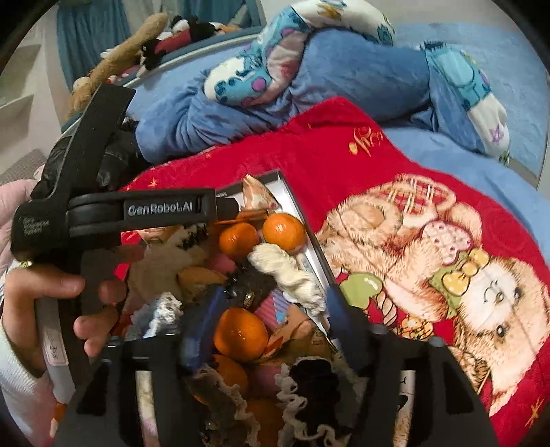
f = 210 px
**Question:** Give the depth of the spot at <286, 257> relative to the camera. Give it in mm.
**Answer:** 144 mm

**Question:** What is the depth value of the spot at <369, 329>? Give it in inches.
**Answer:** 3 in

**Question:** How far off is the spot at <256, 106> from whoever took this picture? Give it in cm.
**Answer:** 52 cm

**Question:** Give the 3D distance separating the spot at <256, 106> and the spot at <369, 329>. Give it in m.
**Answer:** 0.60 m

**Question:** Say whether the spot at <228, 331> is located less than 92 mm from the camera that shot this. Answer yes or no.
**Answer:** no

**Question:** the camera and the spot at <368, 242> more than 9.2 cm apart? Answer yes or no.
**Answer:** yes

